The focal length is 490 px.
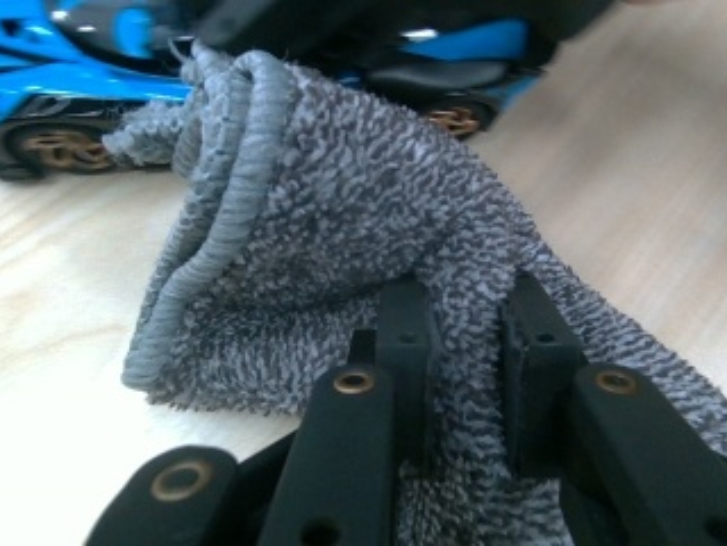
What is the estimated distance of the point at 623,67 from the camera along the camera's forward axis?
0.154 metres

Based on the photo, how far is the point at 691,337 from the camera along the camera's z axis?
12.9 cm

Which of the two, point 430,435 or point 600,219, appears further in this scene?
point 600,219

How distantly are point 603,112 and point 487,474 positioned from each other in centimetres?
12.2

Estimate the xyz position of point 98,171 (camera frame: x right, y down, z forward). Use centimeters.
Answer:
(-6.5, -2.5, 12.7)

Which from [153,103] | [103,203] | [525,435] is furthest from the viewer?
[103,203]

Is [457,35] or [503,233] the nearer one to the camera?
[503,233]

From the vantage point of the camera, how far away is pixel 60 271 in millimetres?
122

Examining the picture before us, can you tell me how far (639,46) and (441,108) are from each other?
3.49 inches

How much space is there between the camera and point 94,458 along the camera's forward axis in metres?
0.111

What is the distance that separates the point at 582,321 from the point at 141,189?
10.9cm

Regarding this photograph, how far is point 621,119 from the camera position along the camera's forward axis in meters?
0.148

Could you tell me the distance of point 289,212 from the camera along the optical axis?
7.8 centimetres

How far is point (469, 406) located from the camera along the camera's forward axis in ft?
0.262

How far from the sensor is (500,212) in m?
0.087

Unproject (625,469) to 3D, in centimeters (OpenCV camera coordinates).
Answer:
(2.8, 2.1, 5.0)

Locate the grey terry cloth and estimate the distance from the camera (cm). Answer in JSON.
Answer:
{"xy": [380, 240], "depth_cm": 8.5}

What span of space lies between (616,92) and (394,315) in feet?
0.403
